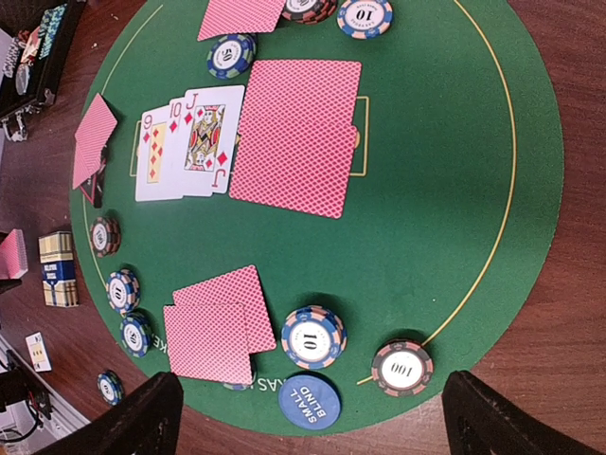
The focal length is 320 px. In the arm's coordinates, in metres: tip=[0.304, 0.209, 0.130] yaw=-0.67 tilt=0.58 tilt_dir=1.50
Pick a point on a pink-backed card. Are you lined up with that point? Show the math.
Pink-backed card: at (204, 336)
Going straight down, the gripper lands at: (374, 317)
Error right in the image ≈ -0.133 m
Error up in the image ≈ -0.025 m
Image right, in the arm's axes = (cos(yaw), sin(yaw)) = (cos(-0.67), sin(-0.67)) = (0.784, -0.621)
Image up, in the arm's axes = (-sin(yaw), cos(yaw)) = (0.621, 0.784)
Move = error right · image right + error up · image up = -0.133 · (0.784, -0.621) + (-0.025) · (0.621, 0.784) = (-0.120, 0.063) m
Goal = tip + move = (0.304, 0.209) + (-0.120, 0.063) = (0.184, 0.272) m
Distance to move = √((-0.120)² + 0.063²) = 0.136 m
Lined up (within 0.02 m)? 0.136 ≥ 0.02, so no
